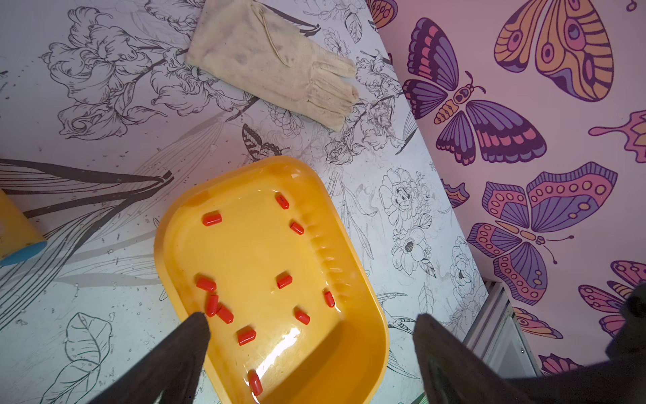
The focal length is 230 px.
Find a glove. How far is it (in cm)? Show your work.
Pixel: (247, 46)
Edge pixels: (198, 21), (358, 96)
Size in pixels = √((358 - 198)² + (96 - 21)²) = 177 px
Physical size ≈ 24.8 cm
Distance from the camera = focal length × physical size / size in pixels = 230 × 24.8 / 177 = 32.2 cm
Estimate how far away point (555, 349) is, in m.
0.48
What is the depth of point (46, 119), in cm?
19.6
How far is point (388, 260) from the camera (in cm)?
36.6
